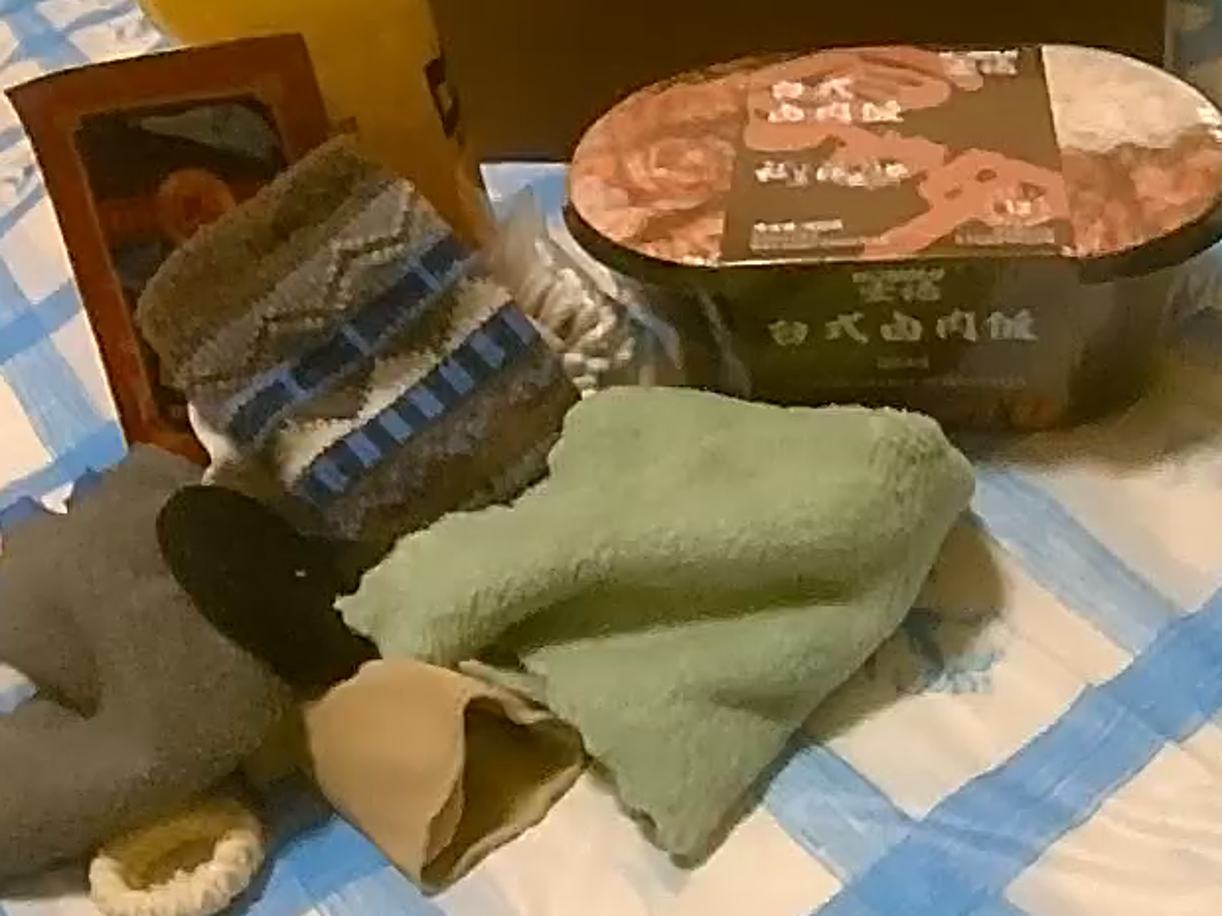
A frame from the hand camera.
In a NumPy image array indexed as img[row, col] with row 0 at the top, is the row index of the patterned knit sock at (330,324) larger than that of the grey fuzzy sock at (154,707)?
1. no 2. yes
Answer: 1
Which side, left or right, should the arm veer to deliberately nudge the patterned knit sock at (330,324)?
1. left 2. right
Answer: 1
